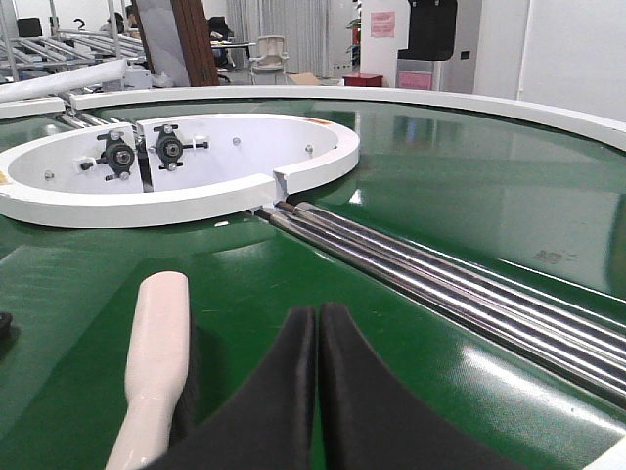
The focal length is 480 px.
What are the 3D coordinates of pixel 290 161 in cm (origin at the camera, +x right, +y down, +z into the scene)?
(-5.3, -13.2, 111.6)

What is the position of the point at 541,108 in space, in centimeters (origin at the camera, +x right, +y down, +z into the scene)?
(55.6, -26.9, 119.4)

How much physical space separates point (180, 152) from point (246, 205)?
532 millimetres

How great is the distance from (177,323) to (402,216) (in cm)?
39.5

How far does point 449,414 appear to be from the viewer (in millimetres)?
326

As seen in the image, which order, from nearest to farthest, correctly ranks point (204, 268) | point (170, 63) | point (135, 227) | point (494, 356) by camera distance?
point (494, 356)
point (204, 268)
point (135, 227)
point (170, 63)

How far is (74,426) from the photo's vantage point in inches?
12.78

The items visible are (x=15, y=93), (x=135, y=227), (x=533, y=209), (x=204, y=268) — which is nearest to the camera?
(x=204, y=268)

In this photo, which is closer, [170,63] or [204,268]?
[204,268]

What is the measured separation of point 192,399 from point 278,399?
290mm

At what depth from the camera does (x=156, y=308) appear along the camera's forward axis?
0.35 meters

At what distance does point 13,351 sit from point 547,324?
448mm

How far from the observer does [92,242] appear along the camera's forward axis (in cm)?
59.1

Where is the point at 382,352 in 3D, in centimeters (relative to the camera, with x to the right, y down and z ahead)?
(5.5, 10.7, 38.8)

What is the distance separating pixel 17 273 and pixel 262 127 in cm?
70.5

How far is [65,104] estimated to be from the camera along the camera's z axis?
1.47 meters

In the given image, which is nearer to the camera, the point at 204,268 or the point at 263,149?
the point at 204,268

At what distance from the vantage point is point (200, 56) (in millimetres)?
2055

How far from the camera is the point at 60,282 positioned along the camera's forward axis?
1.654ft

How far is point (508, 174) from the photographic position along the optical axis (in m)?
0.81

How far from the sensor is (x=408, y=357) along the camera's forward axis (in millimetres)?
381

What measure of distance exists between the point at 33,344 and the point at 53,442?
12.3cm
